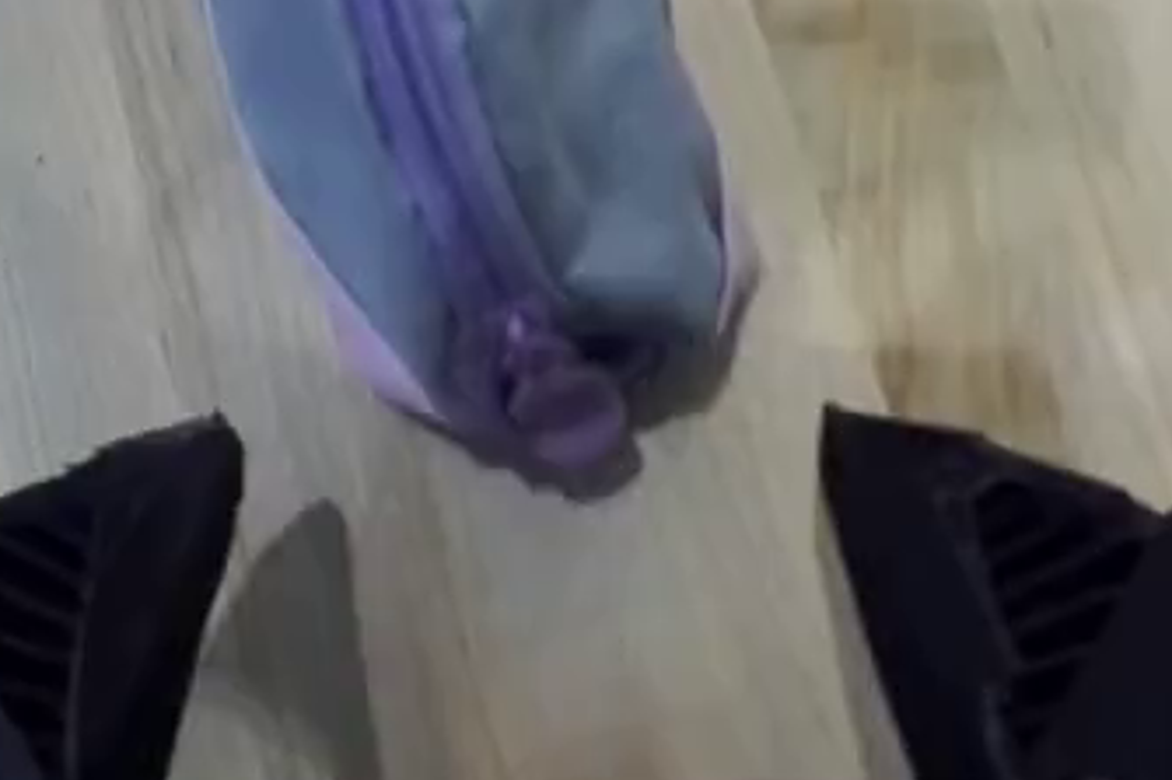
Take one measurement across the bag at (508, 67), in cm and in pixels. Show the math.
Actual span ~ 7.7 cm
Endpoints: (250, 150), (667, 17)
Span in the image = sqrt((667 - 250)**2 + (150 - 17)**2) = 438 px
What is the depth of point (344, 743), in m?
0.246
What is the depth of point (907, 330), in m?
0.257
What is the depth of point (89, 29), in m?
0.283
